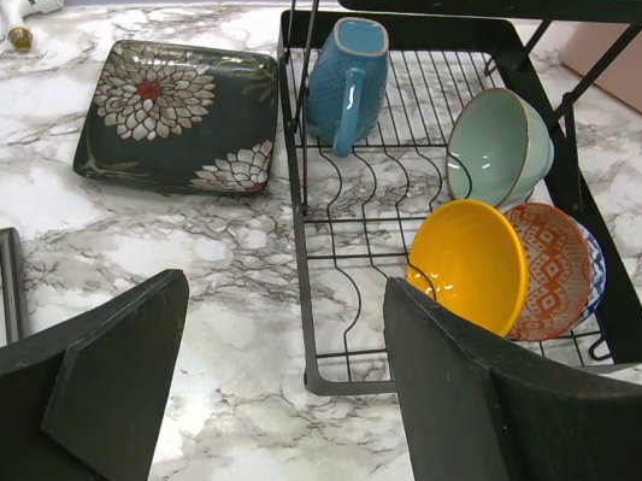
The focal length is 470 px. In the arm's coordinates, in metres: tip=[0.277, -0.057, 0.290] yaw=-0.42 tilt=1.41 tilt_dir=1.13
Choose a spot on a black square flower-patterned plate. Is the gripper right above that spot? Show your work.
Black square flower-patterned plate: at (181, 121)
Where the gripper would land: (252, 423)
Gap right in the image: about -0.088 m
Gap up in the image: about 0.302 m
Image right, in the arm's axes = (cos(yaw), sin(yaw)) = (cos(-0.42), sin(-0.42)) = (0.913, -0.408)
Image up, in the arm's axes = (-sin(yaw), cos(yaw)) = (0.408, 0.913)
Move = gap right * image right + gap up * image up = -0.088 * (0.913, -0.408) + 0.302 * (0.408, 0.913) = (0.043, 0.312) m
Goal = tip + move = (0.277, -0.057) + (0.043, 0.312) = (0.320, 0.255) m
Distance to move = sqrt(0.043^2 + 0.312^2) = 0.315 m
Lined up (within 0.02 m)? 0.315 >= 0.02, so no
